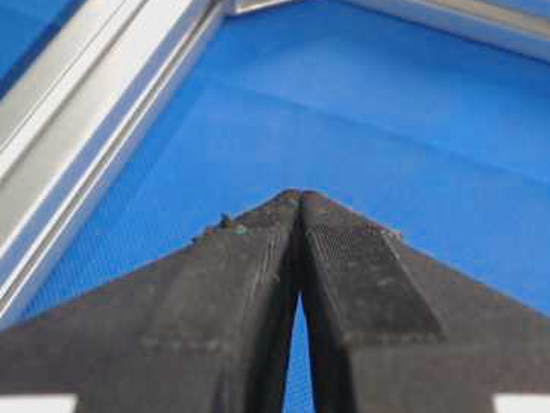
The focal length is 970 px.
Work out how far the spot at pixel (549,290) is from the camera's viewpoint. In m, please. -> 0.27
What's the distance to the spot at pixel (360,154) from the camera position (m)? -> 0.30
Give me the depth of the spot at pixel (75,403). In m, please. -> 0.07
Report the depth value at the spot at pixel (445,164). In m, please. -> 0.30
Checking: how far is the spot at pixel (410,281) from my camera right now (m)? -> 0.09
